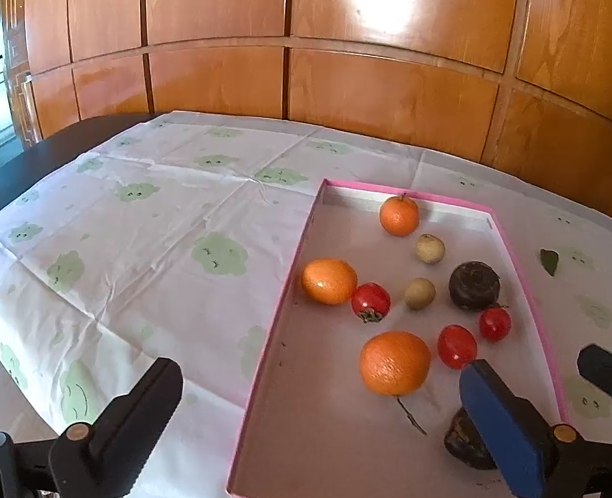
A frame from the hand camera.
The z-distance from the camera to the shallow pink-rimmed tray at (x=413, y=467) is 15.1 centimeters.
Between point (x=176, y=39) and point (x=360, y=251), the greater distance from the camera belongs to point (x=176, y=39).
Looking through the camera, point (x=504, y=145) is about 48.5 centimeters away.
From where the picture was taken, point (x=128, y=298) is about 24.8 centimeters away.
Between point (x=508, y=237) and point (x=187, y=20), the nearer to the camera turns out to be point (x=508, y=237).
Between the shallow pink-rimmed tray at (x=413, y=467) and point (x=128, y=298), the distance is 24.3 centimeters.
The estimated depth of point (x=228, y=16) from the camera is 52.9 centimeters.
